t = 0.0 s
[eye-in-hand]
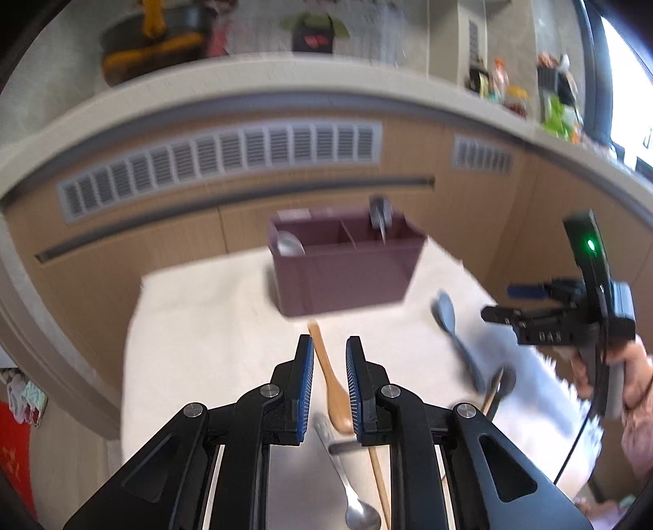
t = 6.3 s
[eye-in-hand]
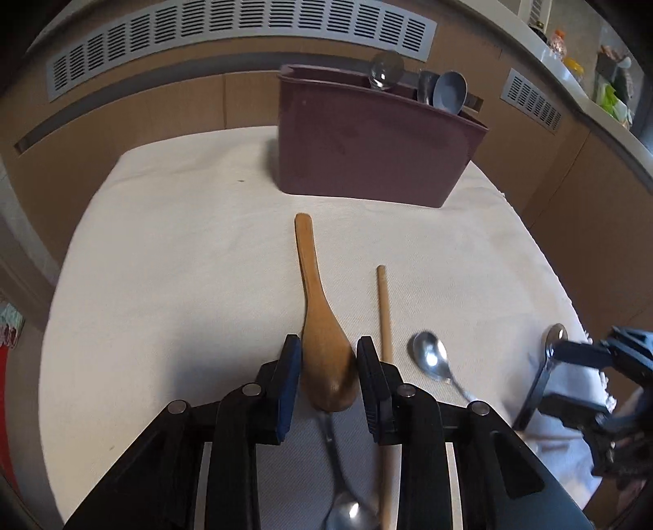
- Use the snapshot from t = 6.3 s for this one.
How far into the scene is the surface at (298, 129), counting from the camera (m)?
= 0.162
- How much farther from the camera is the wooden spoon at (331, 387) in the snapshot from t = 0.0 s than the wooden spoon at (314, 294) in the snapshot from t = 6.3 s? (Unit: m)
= 0.090
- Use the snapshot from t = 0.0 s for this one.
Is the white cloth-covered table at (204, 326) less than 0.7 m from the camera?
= yes
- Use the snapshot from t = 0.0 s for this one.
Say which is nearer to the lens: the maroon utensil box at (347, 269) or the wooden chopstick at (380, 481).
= wooden chopstick
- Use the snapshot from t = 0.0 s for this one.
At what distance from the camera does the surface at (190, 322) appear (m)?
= 0.301
